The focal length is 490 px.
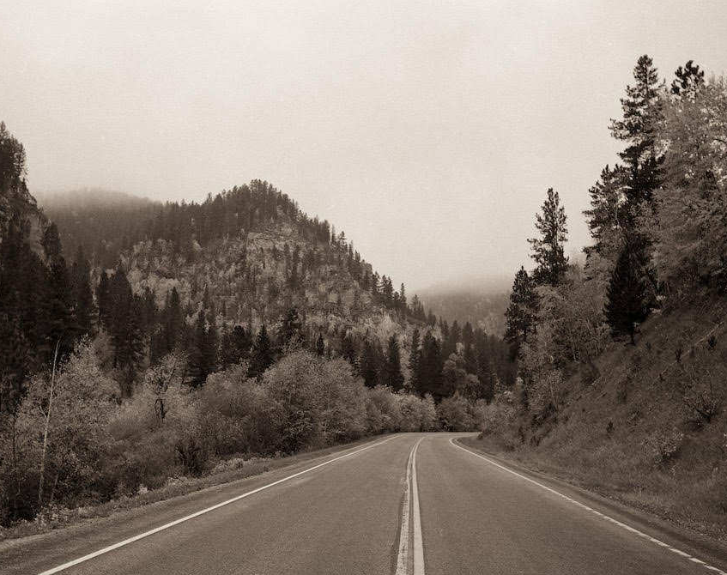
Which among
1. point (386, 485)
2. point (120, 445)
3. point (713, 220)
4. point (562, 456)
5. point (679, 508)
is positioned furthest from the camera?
point (120, 445)

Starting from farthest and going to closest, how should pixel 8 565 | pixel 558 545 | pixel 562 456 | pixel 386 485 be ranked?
pixel 562 456 → pixel 386 485 → pixel 558 545 → pixel 8 565

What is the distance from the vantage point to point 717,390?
1743cm

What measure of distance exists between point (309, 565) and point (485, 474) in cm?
1400

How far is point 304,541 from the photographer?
772 cm

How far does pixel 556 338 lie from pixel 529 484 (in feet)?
90.4

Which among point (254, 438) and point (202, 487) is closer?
point (202, 487)

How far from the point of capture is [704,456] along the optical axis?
14.9m

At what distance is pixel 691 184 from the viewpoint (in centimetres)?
2359

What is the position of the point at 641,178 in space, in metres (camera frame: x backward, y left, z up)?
(-36.27, -19.39, 7.45)

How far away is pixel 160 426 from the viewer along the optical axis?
4222cm

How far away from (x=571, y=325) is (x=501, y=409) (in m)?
22.6

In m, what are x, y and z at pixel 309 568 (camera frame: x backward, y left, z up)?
(-6.29, 0.73, -3.76)

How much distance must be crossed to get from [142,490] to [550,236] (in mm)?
42611

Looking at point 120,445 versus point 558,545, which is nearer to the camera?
point 558,545

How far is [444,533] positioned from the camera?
8556mm

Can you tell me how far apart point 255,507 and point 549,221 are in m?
45.2

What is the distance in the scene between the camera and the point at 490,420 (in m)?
63.5

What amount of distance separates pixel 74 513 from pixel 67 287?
69.9 metres

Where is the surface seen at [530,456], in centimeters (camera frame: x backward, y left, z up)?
(-2987, -1012, -1035)

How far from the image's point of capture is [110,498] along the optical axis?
22.5 m

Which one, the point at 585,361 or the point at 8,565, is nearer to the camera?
the point at 8,565

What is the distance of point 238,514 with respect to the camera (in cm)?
1000
